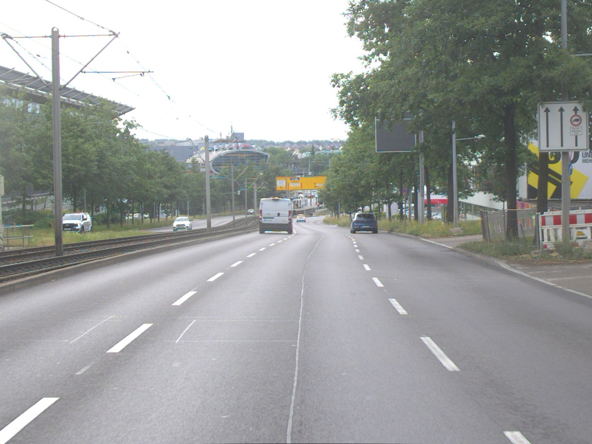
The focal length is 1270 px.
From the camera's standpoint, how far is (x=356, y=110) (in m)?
65.2

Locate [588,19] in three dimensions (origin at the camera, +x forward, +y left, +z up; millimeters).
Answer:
(32642, -7534, 5194)

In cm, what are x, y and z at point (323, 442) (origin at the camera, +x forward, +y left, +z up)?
(808, -18, -139)

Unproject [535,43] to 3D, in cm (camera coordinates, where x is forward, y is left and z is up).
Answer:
(3628, -686, 509)

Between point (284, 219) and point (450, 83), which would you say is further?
point (284, 219)

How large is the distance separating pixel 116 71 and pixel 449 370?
3158 cm

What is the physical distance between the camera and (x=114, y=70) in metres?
41.5

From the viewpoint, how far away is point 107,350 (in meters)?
12.8

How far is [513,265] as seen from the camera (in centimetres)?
3094

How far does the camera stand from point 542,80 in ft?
123

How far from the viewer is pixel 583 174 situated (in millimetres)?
74574

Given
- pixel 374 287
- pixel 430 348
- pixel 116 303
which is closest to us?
pixel 430 348

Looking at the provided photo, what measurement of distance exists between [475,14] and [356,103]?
3099 cm

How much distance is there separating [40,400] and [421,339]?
5667 mm

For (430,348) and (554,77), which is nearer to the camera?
(430,348)

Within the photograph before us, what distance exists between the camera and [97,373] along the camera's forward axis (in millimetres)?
10995

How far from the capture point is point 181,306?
1819 cm

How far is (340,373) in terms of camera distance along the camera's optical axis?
11187 millimetres

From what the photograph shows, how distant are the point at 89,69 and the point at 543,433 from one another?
3477 cm

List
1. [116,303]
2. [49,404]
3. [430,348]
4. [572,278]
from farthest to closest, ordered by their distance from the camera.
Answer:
[572,278]
[116,303]
[430,348]
[49,404]

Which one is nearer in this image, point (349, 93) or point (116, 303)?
point (116, 303)

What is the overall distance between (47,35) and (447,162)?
3903cm

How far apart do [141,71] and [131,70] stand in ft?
1.16
